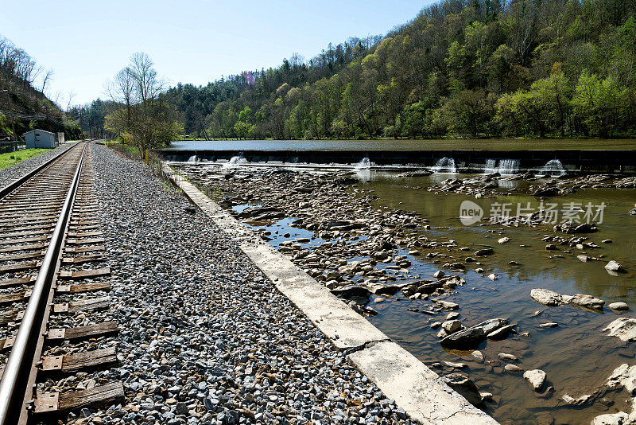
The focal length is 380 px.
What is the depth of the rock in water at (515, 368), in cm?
407.0
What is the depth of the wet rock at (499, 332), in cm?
469.9
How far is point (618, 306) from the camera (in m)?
5.434
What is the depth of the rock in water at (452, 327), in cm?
482.4
